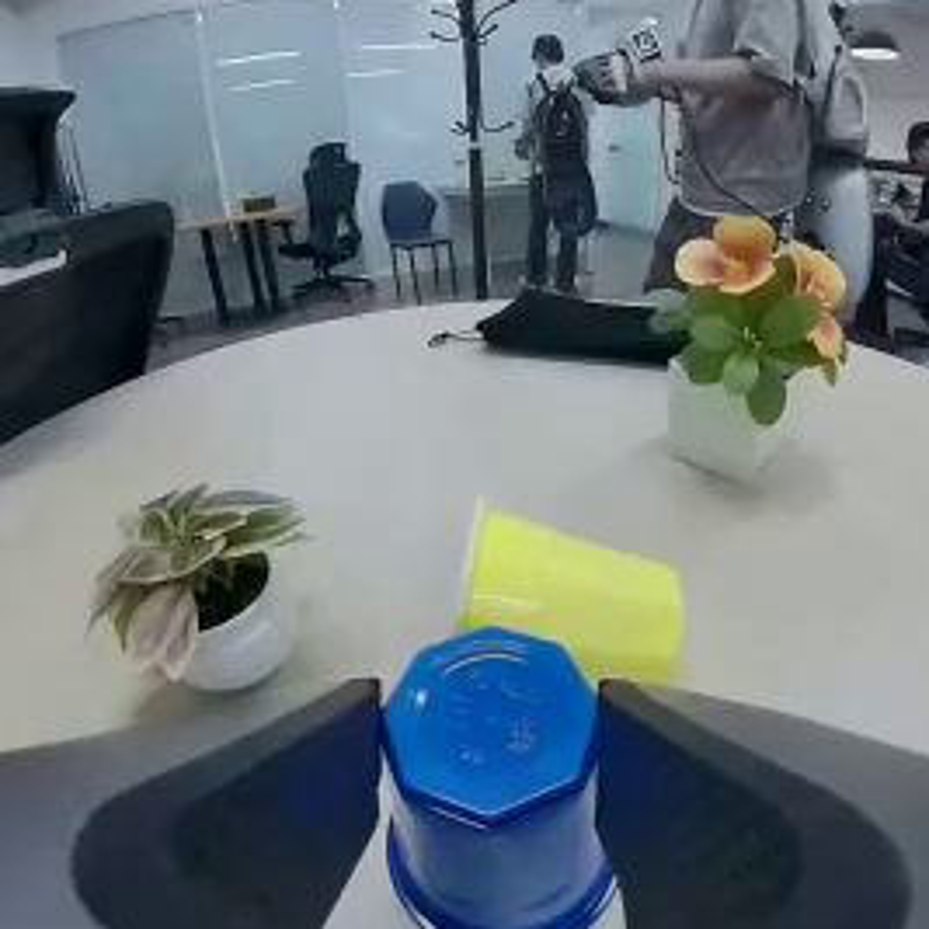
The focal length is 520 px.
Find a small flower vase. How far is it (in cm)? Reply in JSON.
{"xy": [715, 429], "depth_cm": 28.2}
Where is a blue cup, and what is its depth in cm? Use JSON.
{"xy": [495, 861], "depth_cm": 10.2}
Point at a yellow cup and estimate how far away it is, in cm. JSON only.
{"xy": [614, 607], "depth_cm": 16.6}
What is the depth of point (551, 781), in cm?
10.7
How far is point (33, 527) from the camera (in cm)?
29.4
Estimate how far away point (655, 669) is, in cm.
16.7
